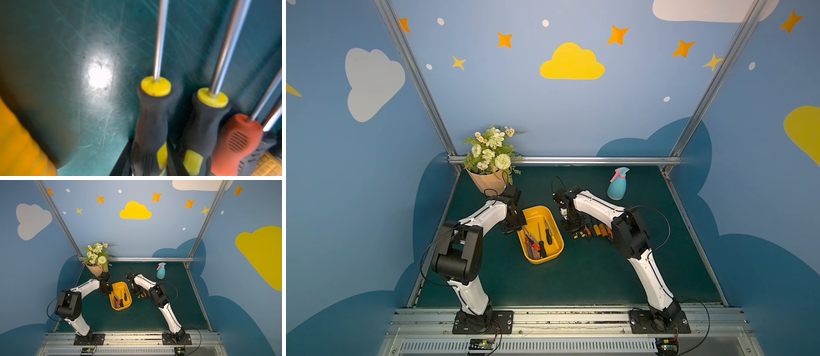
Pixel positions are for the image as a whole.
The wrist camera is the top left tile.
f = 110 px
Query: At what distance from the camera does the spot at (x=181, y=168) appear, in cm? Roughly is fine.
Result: 6 centimeters
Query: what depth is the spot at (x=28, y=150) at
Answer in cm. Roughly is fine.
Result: 8 centimeters
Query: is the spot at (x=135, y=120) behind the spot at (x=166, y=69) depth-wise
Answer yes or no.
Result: Yes
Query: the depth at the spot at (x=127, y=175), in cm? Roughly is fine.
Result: 8 centimeters
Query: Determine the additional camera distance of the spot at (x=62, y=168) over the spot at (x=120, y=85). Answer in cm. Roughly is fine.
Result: 5 centimeters
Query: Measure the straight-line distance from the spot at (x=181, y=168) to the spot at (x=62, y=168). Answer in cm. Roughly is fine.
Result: 12 centimeters
